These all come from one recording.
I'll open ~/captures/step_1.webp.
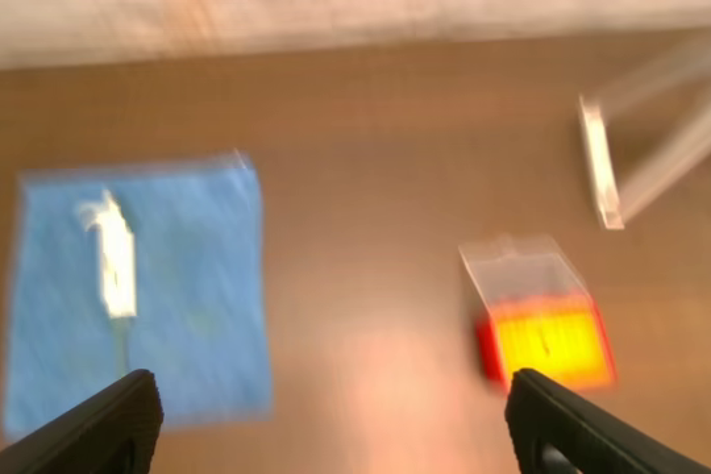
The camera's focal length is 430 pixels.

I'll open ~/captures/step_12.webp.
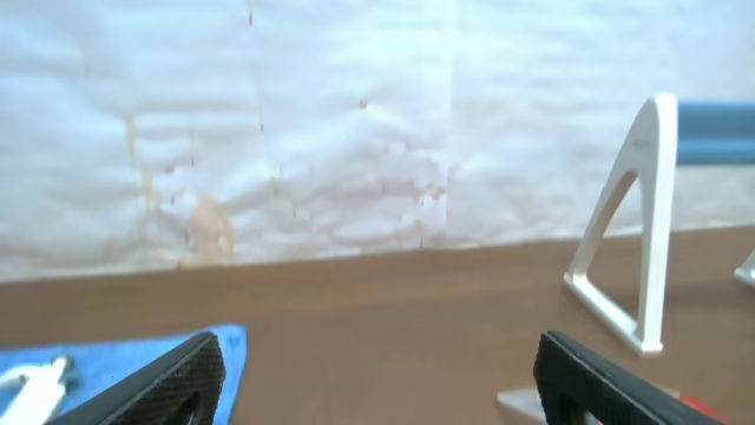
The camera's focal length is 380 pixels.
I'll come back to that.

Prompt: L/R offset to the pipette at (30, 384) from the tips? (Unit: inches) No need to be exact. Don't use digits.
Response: Left thirteen inches.

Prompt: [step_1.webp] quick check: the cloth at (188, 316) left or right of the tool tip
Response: Left.

